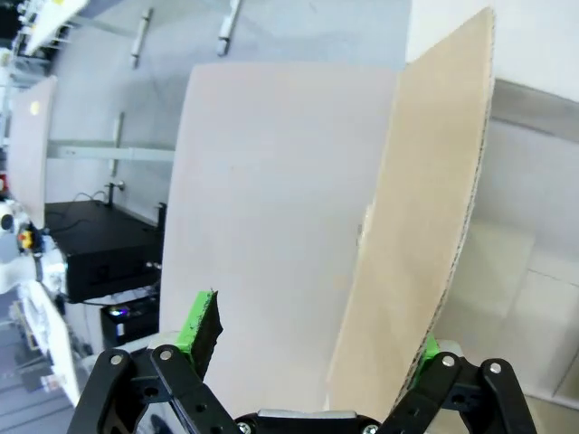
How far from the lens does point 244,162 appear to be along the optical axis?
0.411m

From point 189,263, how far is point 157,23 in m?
2.187

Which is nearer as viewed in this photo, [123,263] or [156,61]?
[123,263]

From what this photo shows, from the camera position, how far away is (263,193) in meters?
0.397

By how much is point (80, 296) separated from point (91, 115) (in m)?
1.988

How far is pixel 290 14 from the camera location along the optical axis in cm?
131.6

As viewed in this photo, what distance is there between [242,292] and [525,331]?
34.2 centimetres

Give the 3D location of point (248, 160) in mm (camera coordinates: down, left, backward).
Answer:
(-78, 52, -408)

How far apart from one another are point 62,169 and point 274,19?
2.789m

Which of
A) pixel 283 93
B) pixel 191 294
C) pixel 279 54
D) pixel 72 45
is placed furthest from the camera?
pixel 72 45

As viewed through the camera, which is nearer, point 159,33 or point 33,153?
point 33,153

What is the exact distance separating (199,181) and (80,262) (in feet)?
3.728

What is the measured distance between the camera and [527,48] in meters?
0.141

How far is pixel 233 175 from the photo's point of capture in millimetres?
423

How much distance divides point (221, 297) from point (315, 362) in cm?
16.3

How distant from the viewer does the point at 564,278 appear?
0.213 metres

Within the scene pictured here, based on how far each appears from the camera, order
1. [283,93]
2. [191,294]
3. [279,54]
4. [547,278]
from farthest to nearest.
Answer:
[279,54], [191,294], [283,93], [547,278]

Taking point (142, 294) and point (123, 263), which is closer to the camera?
point (123, 263)

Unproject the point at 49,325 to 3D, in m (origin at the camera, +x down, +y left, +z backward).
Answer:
(0.531, 1.237, -1.309)

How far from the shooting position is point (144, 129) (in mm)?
2009

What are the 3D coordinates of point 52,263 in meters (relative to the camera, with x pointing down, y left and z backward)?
(0.184, 1.053, -1.179)

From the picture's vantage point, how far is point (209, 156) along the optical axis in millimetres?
447

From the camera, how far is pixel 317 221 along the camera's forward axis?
0.359 m
